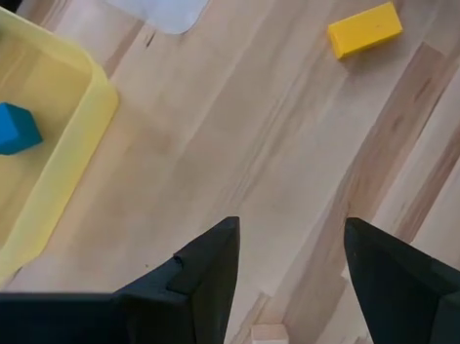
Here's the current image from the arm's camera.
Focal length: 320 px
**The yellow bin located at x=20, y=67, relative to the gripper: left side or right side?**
left

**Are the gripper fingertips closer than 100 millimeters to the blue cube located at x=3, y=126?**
no

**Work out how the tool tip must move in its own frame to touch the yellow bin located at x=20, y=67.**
221 millimeters to the left, 53 millimeters up, 184 millimeters forward

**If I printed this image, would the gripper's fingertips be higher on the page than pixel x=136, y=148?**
no

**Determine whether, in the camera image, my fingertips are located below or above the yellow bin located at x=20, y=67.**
below

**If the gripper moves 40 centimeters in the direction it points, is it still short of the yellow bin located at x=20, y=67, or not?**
no

